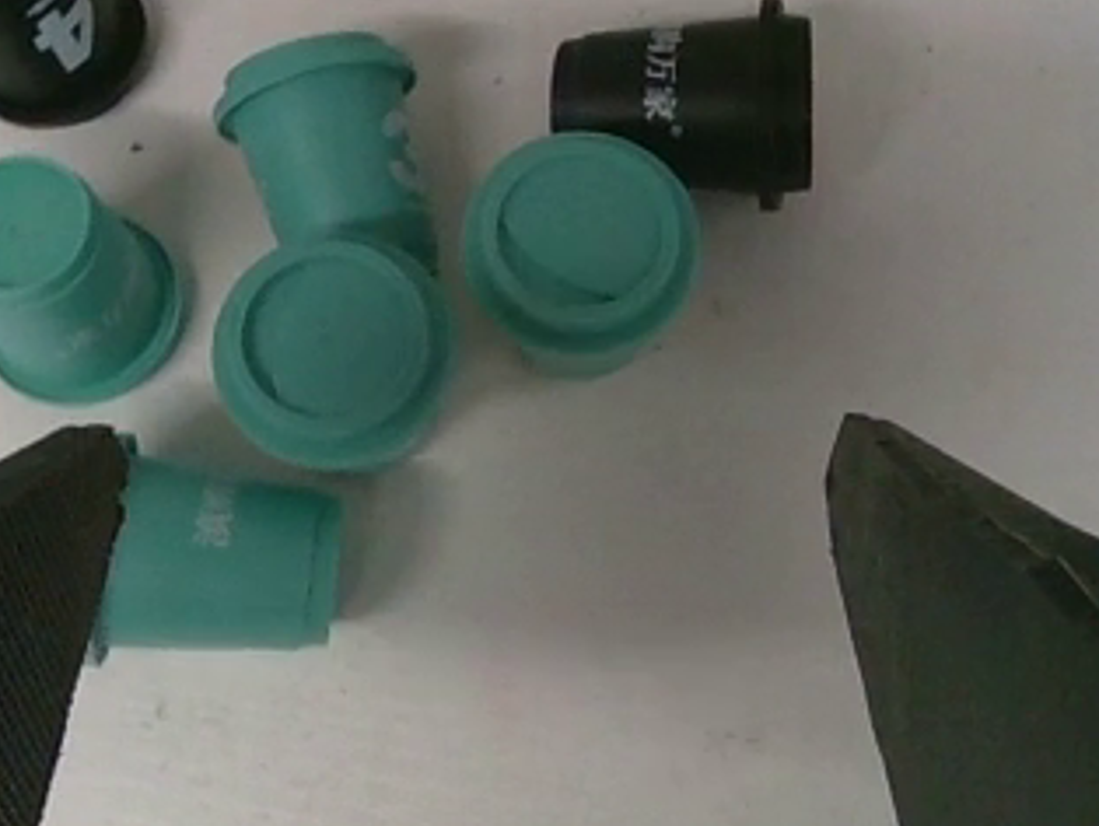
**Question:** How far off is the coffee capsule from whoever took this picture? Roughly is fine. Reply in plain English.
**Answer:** It's 20 centimetres away.

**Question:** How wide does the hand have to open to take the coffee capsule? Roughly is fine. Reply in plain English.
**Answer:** Roughly 3 centimetres.

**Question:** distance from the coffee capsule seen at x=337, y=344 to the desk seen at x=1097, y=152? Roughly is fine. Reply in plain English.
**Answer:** 15 centimetres

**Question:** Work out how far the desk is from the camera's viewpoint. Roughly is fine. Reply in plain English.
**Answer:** 25 centimetres from the camera.

